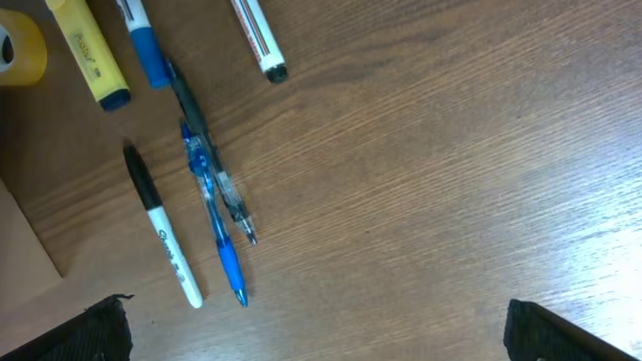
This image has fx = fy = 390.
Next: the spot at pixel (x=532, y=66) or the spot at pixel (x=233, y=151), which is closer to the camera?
The spot at pixel (x=532, y=66).
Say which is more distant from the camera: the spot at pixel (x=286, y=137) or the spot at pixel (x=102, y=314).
The spot at pixel (x=286, y=137).
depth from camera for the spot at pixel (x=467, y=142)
~24.5 cm.
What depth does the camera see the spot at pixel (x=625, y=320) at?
~24.8 cm.
